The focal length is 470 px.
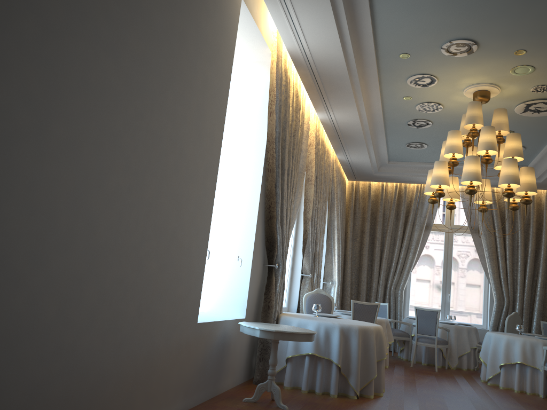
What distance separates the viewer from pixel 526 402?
657 centimetres

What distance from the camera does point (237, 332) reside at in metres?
5.41

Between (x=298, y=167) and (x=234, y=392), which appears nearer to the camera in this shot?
(x=234, y=392)

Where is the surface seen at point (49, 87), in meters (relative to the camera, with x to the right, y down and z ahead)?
(-1.14, -0.60, 2.42)

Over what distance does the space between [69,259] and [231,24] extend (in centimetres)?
298

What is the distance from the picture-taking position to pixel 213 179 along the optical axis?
4.48m

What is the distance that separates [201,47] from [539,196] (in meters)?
9.86

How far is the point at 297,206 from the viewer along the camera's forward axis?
721 centimetres

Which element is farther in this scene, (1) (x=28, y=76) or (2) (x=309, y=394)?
(2) (x=309, y=394)

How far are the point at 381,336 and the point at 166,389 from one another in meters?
3.10

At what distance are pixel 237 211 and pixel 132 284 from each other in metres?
2.74

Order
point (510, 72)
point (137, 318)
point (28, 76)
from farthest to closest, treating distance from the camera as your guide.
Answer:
point (510, 72) → point (137, 318) → point (28, 76)

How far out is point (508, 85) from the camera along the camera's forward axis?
6.67 meters

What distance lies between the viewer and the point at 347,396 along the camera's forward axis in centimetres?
557

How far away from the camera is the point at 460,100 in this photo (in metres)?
7.30

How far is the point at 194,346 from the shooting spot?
4.30 metres

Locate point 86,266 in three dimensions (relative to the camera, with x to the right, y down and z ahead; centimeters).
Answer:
(-110, 36, 279)

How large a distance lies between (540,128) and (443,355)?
4.63 metres

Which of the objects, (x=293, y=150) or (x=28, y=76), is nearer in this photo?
(x=28, y=76)

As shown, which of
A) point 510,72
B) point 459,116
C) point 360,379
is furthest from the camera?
point 459,116

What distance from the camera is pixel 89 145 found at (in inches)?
108

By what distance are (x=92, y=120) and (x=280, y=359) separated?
160 inches

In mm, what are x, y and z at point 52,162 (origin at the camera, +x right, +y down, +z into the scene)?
(-1154, -221, 2469)
